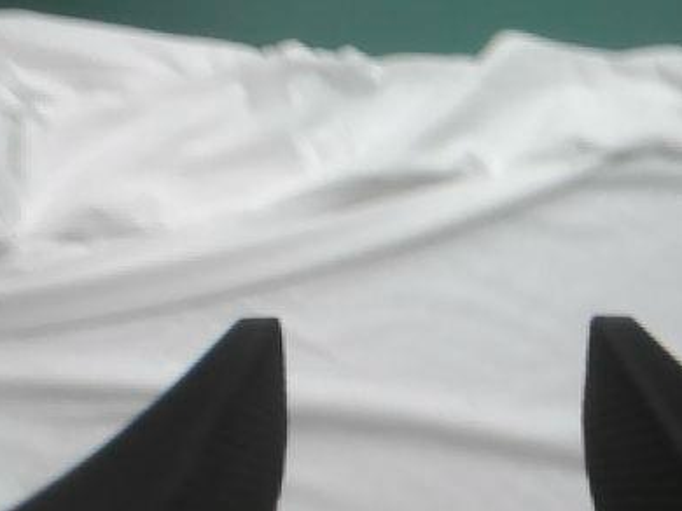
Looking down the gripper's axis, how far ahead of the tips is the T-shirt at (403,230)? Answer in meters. 0.317
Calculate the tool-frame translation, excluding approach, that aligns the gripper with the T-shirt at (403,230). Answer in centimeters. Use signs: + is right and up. -1.4, -13.3
